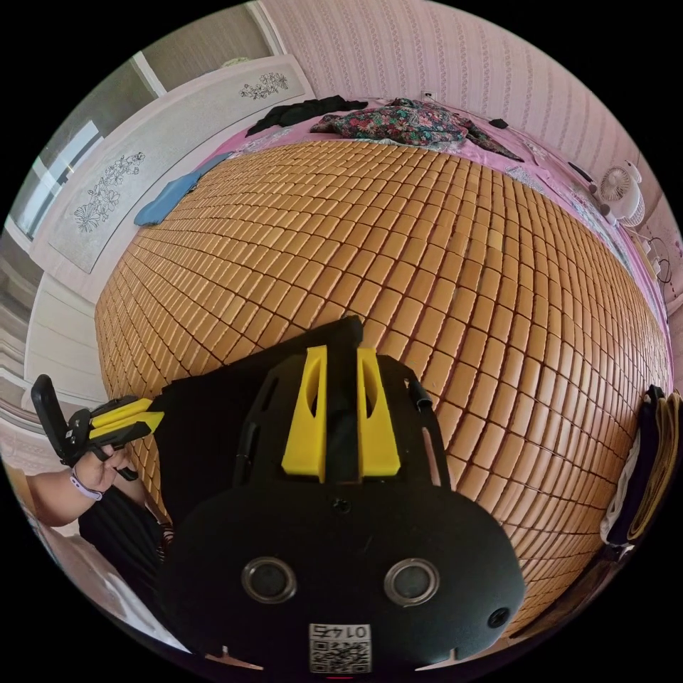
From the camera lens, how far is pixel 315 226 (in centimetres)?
24.8

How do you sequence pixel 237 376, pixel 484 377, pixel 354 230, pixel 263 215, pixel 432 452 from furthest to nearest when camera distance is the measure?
pixel 263 215 > pixel 354 230 > pixel 237 376 > pixel 484 377 > pixel 432 452

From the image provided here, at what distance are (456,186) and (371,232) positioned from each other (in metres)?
0.197

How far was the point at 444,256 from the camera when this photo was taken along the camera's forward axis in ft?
0.663

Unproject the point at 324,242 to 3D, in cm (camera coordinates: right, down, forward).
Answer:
(-2.2, -13.5, 23.6)

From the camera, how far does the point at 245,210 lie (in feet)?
0.978

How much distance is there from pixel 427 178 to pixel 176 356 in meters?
0.486

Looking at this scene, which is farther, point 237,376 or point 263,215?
point 263,215

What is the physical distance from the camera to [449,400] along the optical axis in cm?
15.8

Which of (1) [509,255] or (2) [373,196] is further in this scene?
(2) [373,196]

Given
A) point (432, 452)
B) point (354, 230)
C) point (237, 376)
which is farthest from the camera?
point (354, 230)

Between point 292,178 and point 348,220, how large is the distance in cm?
20.9

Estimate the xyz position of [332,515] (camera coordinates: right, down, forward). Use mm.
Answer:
(-2, 43, 41)

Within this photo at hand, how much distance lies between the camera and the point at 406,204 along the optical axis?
0.237 meters

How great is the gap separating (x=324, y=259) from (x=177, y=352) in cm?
24.1

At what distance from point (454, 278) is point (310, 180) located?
0.322 m

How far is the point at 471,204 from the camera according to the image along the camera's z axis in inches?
8.53

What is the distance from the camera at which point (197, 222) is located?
0.336 m

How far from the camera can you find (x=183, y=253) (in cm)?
30.4

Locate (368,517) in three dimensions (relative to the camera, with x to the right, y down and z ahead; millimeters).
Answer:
(7, 44, 40)

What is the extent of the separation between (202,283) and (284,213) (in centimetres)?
17.3

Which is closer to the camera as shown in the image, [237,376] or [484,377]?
[484,377]

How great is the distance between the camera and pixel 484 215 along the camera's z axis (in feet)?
0.682
